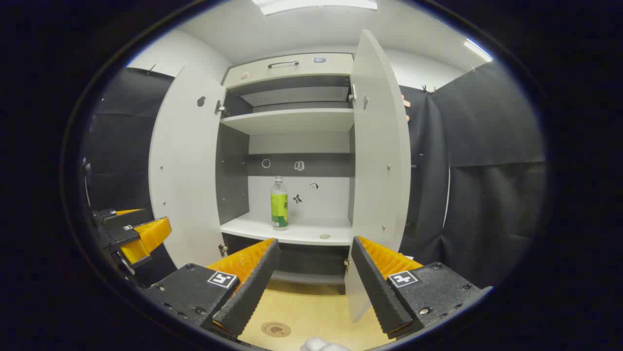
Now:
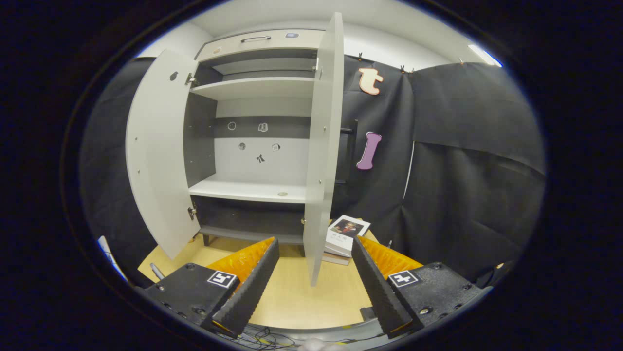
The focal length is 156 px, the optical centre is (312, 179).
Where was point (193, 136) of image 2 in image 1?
[225, 171]
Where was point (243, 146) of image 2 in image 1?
[279, 184]
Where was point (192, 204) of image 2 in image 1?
[223, 241]
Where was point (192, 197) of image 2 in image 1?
[223, 235]
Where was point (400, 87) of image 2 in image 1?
[427, 110]
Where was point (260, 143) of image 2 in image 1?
[297, 182]
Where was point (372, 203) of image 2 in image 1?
[412, 237]
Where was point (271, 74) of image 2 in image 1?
[303, 107]
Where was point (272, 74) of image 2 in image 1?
[304, 108]
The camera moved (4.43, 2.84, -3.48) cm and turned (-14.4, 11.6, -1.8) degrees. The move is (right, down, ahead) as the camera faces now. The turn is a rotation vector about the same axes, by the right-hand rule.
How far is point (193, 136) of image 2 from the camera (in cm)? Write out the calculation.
Same point in image 1: (225, 171)
Lens distortion: too large to triangulate
Depth: about 47.0 cm
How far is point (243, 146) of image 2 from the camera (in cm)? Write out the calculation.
Same point in image 1: (279, 184)
Lens distortion: too large to triangulate
Depth: about 71.1 cm
